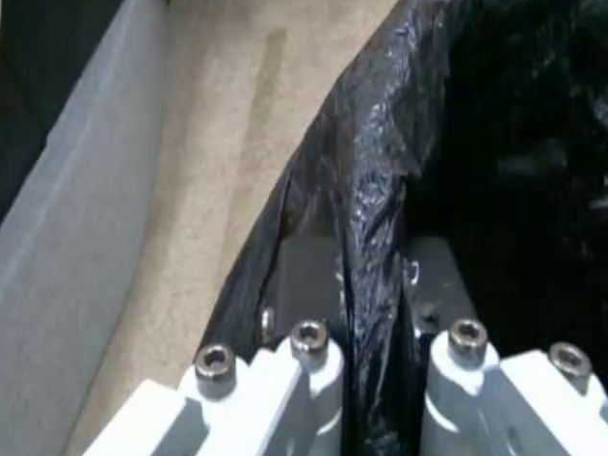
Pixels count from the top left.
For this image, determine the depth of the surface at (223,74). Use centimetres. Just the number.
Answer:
94.5
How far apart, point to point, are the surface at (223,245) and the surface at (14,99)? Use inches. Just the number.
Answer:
11.3
